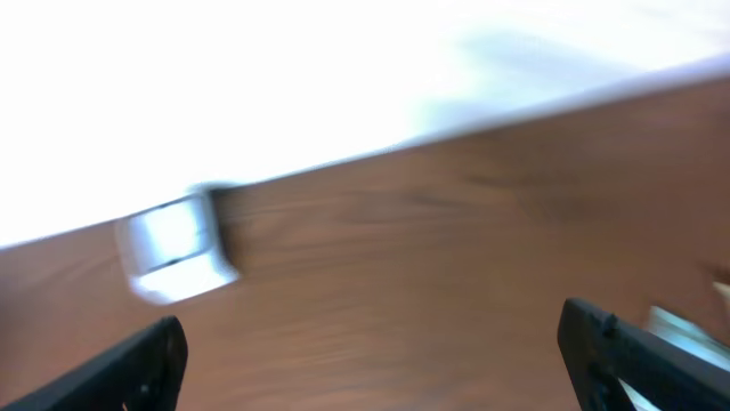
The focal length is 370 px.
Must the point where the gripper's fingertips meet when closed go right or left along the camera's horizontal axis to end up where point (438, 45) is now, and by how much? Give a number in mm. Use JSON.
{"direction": "right", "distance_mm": 80}

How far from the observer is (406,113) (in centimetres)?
46.9

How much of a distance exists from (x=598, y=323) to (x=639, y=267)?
0.410m

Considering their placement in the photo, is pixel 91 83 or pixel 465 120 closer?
pixel 91 83

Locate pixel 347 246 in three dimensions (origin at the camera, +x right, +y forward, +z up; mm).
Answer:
(-19, 503, -57)

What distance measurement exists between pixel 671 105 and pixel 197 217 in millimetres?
628

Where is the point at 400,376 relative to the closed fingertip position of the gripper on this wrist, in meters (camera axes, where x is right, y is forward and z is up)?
(0.044, 0.319, -0.159)

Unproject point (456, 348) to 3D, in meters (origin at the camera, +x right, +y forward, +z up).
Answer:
(0.106, 0.412, -0.162)

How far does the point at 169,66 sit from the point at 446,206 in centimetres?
36.1

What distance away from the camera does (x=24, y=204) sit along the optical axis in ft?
1.921

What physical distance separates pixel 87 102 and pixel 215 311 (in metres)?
0.300

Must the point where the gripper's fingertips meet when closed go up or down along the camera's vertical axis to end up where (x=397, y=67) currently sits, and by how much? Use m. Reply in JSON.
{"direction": "up", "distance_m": 0.183}

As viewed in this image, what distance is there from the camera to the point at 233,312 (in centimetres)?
50.2

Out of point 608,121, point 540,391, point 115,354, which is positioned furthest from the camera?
point 608,121

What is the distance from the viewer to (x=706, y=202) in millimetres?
412

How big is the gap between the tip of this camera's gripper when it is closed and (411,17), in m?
0.343

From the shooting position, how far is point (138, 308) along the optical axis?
54.4cm

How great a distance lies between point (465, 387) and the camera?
392 millimetres

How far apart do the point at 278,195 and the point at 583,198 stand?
1.364ft

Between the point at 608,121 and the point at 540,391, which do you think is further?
the point at 608,121

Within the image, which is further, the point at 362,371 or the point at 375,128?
the point at 375,128

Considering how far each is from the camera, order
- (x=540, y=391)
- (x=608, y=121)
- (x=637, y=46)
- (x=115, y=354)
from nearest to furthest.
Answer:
1. (x=115, y=354)
2. (x=540, y=391)
3. (x=637, y=46)
4. (x=608, y=121)

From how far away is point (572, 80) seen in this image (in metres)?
0.450

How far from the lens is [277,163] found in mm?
538

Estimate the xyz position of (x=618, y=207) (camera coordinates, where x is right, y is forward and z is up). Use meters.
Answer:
(0.304, 0.434, -0.004)

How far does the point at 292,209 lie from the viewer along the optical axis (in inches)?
21.73

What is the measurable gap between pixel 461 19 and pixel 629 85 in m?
0.269
